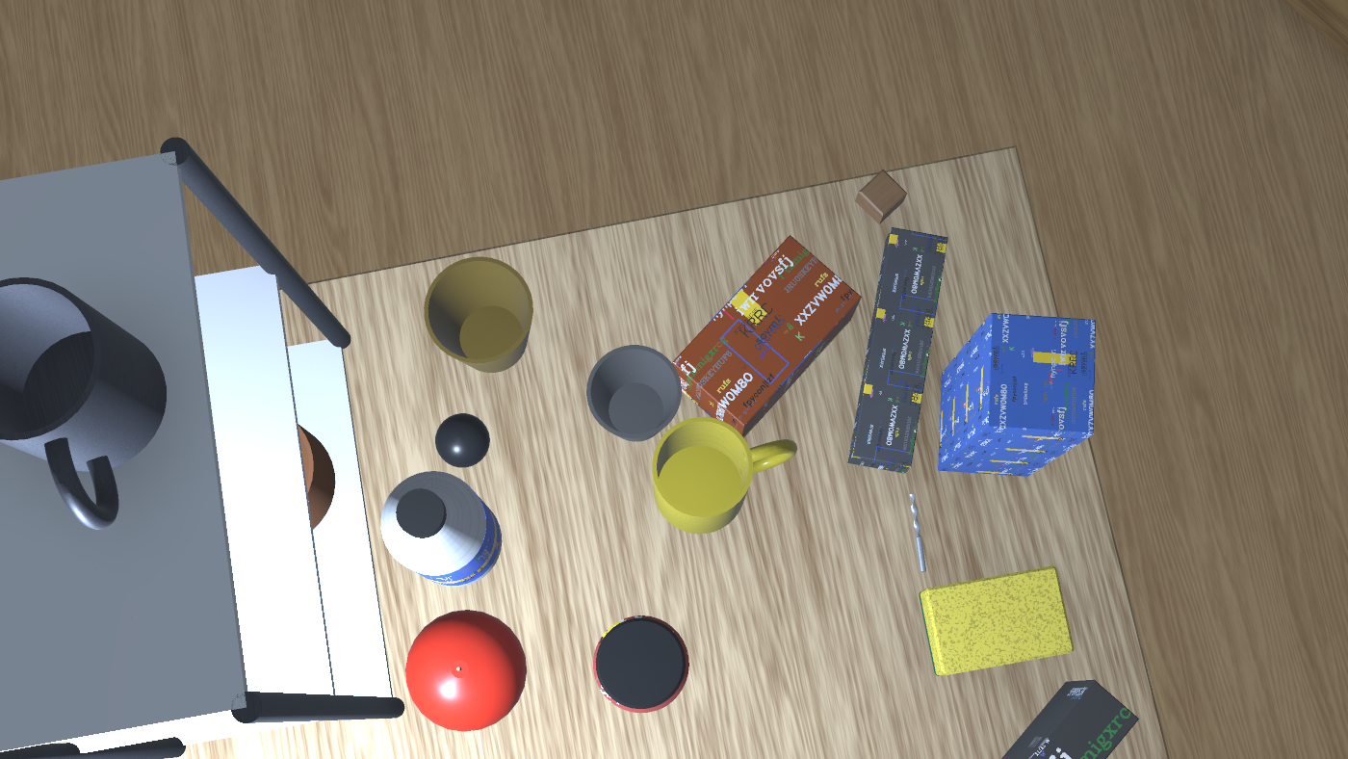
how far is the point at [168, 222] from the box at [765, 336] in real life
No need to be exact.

approximately 0.5 m

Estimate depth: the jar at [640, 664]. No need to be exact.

approximately 1.1 m

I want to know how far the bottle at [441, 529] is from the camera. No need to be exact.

approximately 1.1 m

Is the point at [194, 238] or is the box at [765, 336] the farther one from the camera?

the point at [194, 238]

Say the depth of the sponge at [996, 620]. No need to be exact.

approximately 1.2 m

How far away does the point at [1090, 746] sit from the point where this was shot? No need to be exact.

approximately 1.1 m

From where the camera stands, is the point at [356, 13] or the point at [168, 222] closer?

the point at [168, 222]

